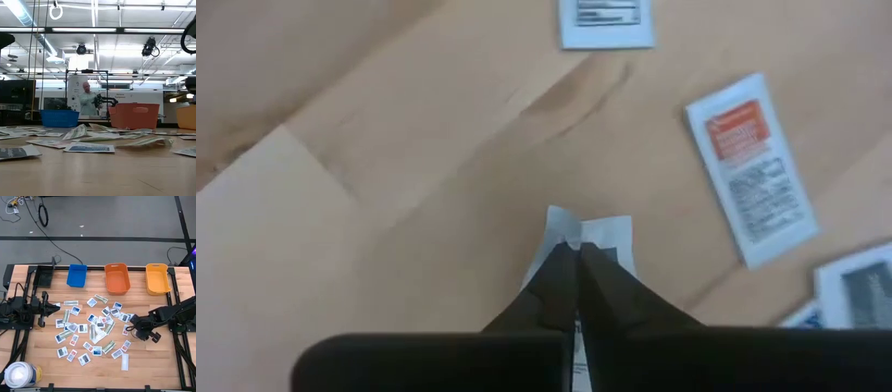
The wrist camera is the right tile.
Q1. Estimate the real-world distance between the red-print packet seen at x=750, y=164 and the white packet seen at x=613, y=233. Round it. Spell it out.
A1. Five centimetres.

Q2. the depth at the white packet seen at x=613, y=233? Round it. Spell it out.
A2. Twelve centimetres.

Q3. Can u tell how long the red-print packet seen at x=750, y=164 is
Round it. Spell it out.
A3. Six centimetres.

